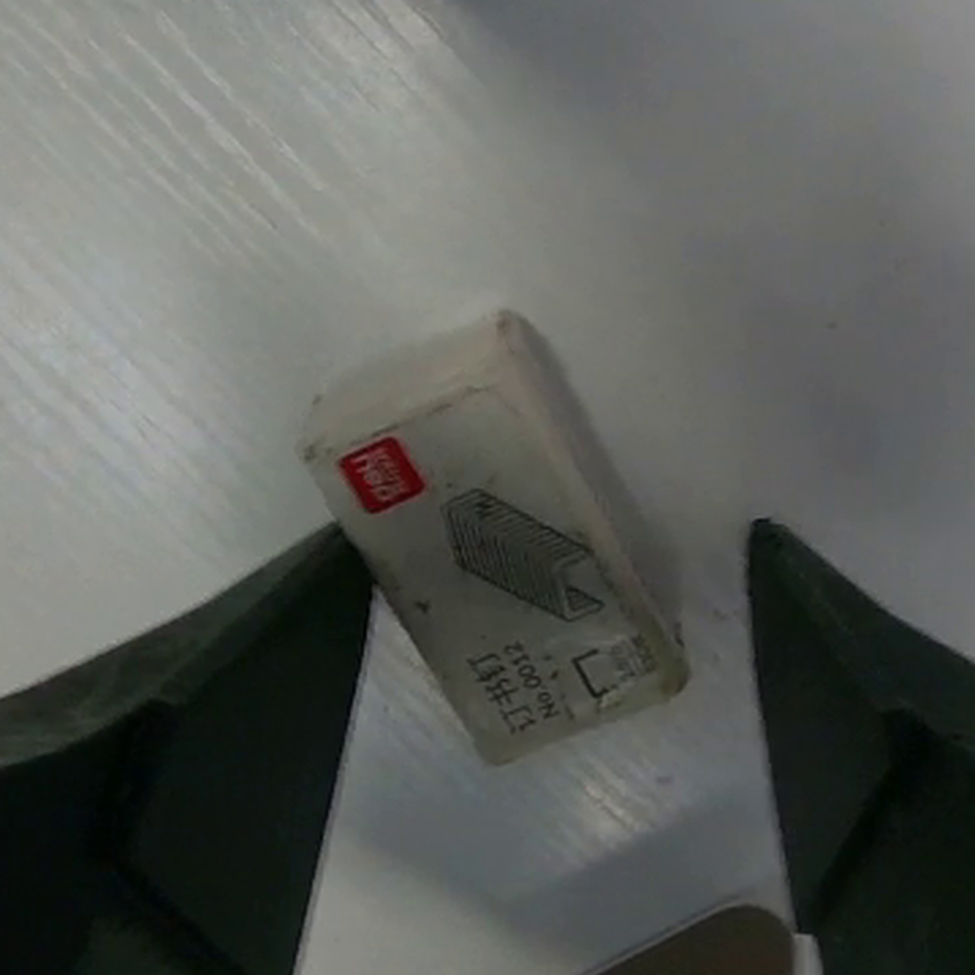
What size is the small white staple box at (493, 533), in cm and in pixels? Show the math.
Actual size ≈ 5.5 cm
Opposite edges: (398, 353), (593, 723)
Size in the image = √((593 - 398)² + (723 - 353)²) = 418 px
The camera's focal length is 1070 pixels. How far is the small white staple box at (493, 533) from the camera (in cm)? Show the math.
Distance = focal length × actual size / size in the image = 1070 × 5.5 / 418 = 14.1 cm
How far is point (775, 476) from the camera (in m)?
0.15
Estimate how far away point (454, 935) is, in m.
0.17
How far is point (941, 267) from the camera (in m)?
0.14
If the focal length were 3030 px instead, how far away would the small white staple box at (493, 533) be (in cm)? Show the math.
Distance = focal length × actual size / size in the image = 3030 × 5.5 / 418 = 39.9 cm
